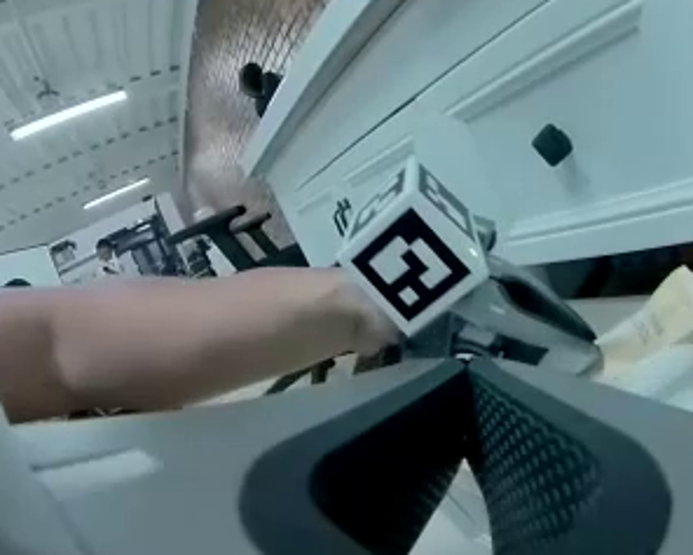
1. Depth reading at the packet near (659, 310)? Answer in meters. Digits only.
0.192
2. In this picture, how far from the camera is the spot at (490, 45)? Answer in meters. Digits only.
0.237
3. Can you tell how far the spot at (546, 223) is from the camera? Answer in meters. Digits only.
0.293
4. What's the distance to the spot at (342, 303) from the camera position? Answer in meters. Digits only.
0.258
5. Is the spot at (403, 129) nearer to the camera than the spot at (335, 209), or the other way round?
spot at (403, 129)
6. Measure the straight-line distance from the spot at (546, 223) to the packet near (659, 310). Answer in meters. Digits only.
0.134
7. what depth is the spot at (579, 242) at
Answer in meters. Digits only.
0.268
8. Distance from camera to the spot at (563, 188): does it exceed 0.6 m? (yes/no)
no
